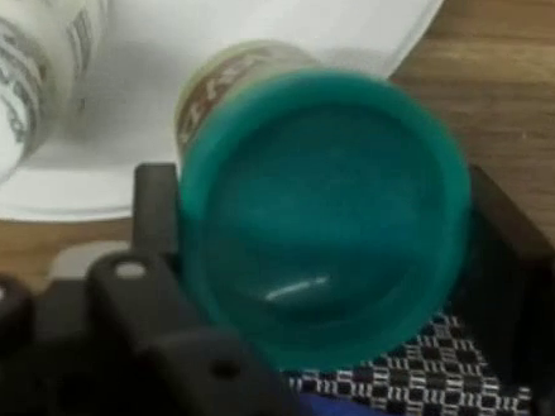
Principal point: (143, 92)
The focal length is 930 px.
Operator: how far is the teal-lidded jar from the camera along each axis (x right, y down, z forward)? give three numbers in centimetres.
Robot: 3.1, 1.3, 15.7
